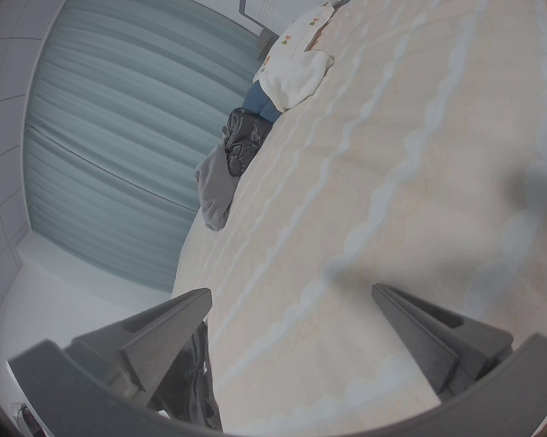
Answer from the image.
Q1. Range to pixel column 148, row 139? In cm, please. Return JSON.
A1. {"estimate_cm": 130.3}

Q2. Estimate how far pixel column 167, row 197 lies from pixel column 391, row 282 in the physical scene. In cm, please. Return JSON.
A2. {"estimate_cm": 194.6}

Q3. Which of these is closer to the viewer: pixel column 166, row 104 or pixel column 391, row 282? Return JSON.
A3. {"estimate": "pixel column 391, row 282"}

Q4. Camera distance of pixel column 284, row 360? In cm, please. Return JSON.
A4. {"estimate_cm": 12.8}

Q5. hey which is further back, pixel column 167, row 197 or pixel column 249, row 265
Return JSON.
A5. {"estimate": "pixel column 167, row 197"}

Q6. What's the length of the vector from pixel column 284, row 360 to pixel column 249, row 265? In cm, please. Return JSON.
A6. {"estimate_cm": 13.5}

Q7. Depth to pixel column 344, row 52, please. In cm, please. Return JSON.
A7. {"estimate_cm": 21.7}

